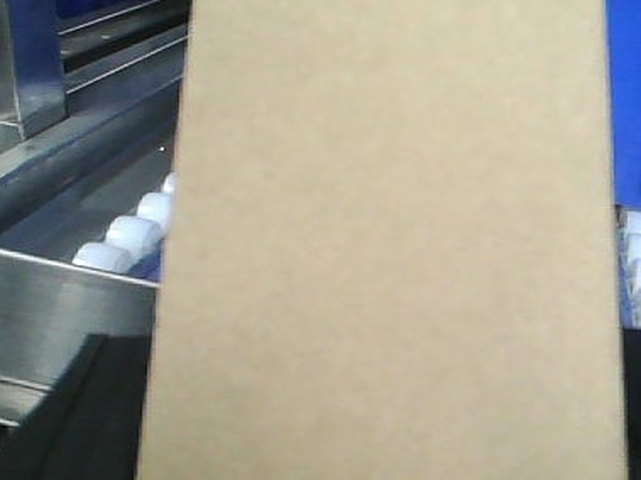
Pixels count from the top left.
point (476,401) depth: 3 inches
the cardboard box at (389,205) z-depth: 3 inches
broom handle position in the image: Can't see any broom handle
